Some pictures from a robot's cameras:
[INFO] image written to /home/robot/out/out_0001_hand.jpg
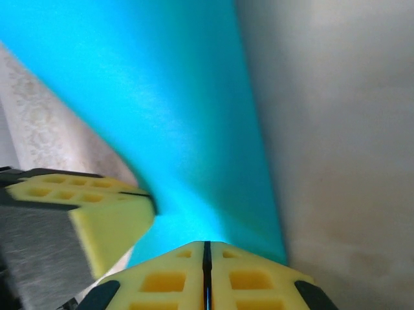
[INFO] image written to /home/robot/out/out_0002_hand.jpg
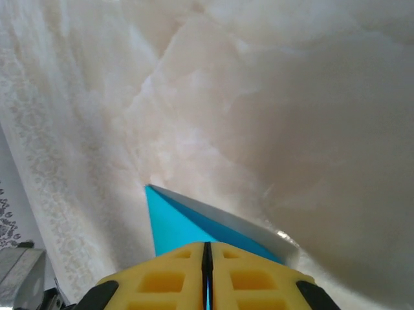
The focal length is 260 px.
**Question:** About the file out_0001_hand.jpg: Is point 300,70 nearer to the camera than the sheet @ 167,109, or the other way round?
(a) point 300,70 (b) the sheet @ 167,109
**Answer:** a

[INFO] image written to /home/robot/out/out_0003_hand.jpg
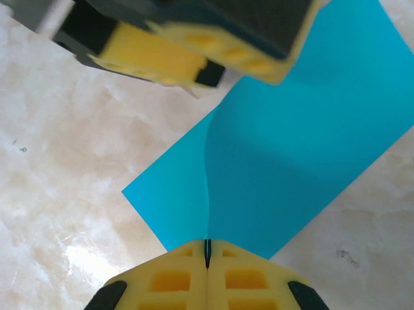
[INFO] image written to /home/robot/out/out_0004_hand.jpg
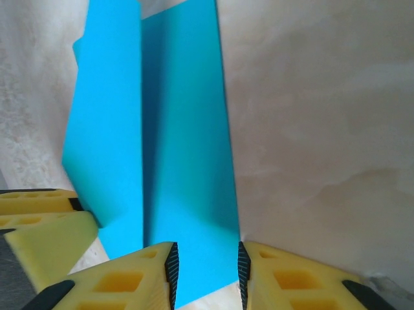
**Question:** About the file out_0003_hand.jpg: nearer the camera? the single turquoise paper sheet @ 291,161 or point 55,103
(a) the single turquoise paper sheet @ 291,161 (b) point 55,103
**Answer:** a

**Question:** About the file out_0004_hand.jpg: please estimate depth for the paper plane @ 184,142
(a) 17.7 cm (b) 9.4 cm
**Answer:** b

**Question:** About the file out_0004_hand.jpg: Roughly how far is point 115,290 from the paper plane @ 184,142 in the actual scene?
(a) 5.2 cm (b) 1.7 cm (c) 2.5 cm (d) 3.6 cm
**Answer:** a

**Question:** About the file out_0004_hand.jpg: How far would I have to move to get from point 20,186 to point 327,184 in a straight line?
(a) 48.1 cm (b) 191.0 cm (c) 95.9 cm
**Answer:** a

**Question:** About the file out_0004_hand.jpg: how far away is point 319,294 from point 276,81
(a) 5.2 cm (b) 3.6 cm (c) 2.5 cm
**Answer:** a

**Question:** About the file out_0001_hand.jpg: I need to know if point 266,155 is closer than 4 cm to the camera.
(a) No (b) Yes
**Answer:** a

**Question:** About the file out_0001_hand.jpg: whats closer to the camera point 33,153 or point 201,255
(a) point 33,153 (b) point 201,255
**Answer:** b

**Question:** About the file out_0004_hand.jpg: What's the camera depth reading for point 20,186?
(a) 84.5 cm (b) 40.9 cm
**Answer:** b

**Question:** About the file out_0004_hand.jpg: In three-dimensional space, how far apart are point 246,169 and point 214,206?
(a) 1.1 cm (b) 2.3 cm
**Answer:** b

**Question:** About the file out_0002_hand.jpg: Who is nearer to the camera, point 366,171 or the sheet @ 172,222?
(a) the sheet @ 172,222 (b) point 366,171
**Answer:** b

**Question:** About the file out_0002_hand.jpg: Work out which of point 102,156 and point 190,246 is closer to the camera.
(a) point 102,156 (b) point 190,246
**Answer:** b

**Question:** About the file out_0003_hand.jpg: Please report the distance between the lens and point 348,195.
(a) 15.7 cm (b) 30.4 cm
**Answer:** a

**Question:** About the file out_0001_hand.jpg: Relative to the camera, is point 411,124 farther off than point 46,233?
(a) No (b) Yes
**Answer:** a

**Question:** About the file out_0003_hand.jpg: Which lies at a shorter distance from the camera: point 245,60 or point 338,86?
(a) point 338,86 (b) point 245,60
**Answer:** b

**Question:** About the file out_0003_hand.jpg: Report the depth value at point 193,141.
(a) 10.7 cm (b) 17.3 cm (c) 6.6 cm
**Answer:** b

